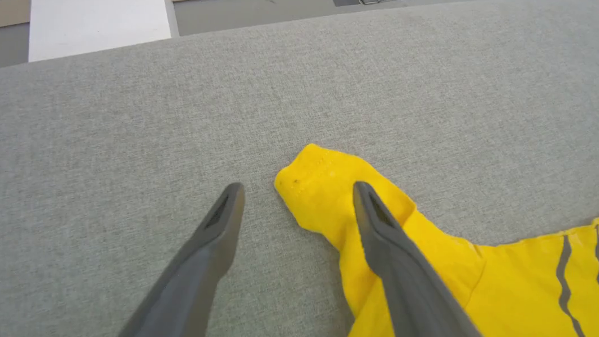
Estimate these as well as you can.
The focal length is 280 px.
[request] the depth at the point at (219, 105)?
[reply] 168 millimeters.
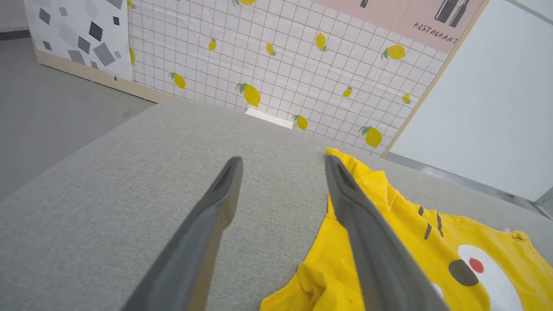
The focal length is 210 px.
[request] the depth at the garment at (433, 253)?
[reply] 265 millimeters.
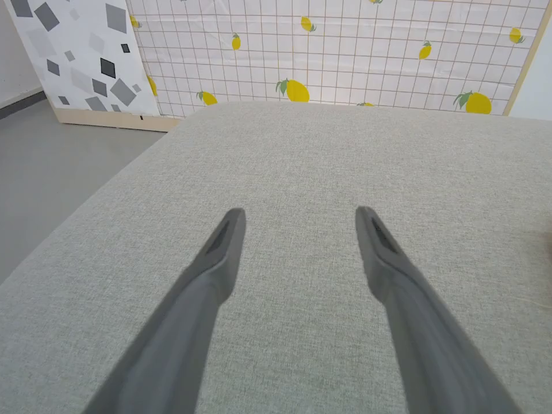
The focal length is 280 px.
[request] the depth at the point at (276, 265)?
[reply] 219 millimeters.
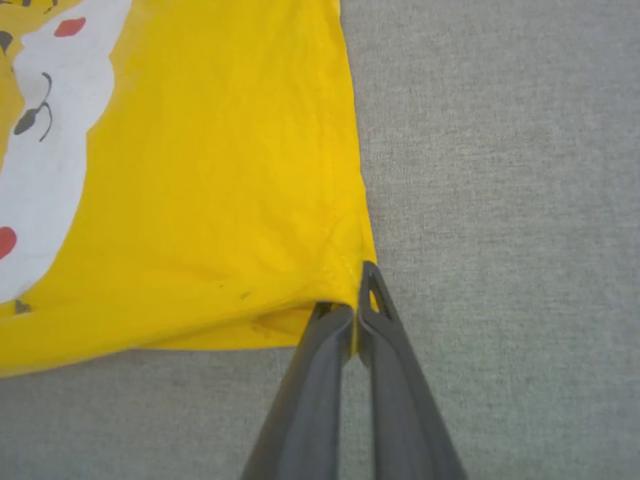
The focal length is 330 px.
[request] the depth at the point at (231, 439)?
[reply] 124 millimeters.
